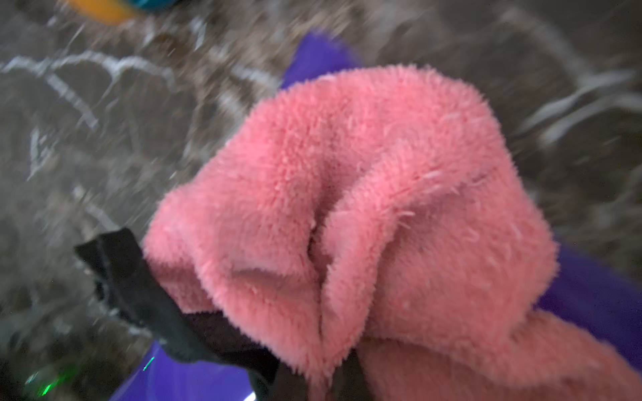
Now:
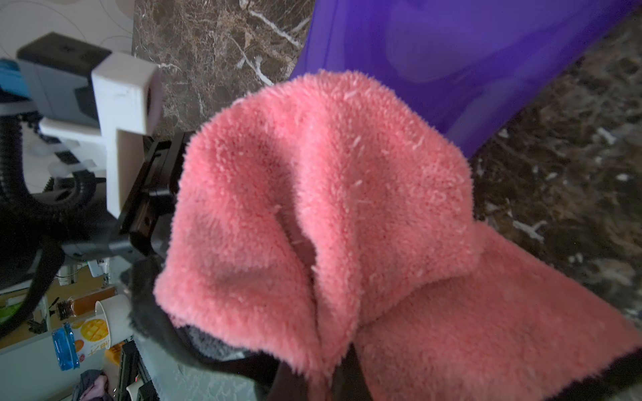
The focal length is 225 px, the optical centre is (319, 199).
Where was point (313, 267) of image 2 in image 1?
moved
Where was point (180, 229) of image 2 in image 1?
moved
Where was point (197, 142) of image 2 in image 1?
moved
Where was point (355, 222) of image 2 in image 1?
moved
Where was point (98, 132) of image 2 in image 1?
out of view
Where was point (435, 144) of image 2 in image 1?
moved
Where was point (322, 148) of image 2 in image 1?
moved
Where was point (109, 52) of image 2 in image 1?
out of view
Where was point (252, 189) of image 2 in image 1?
moved
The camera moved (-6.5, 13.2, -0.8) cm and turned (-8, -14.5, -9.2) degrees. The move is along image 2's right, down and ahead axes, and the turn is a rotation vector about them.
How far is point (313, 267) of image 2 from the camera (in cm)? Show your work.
In image 1: it moved, so can't triangulate
Estimated depth ≈ 7.1 cm
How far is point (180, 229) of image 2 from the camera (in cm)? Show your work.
In image 1: it moved, so can't triangulate
Estimated depth ≈ 7.0 cm
